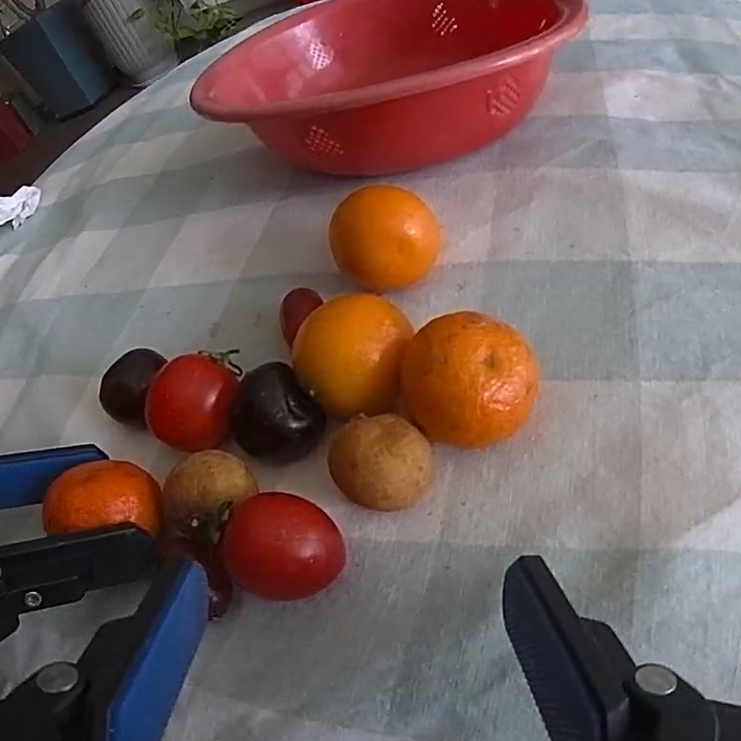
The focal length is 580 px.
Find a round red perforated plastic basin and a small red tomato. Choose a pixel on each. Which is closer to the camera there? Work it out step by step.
Round red perforated plastic basin: pixel (398, 38), depth ≈ 29.8 cm
Small red tomato: pixel (283, 548), depth ≈ 13.6 cm
Compare the depths: 13.6 < 29.8
Closer to the camera: small red tomato
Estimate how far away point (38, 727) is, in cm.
6.1
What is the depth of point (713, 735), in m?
0.057
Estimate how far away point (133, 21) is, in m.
1.759
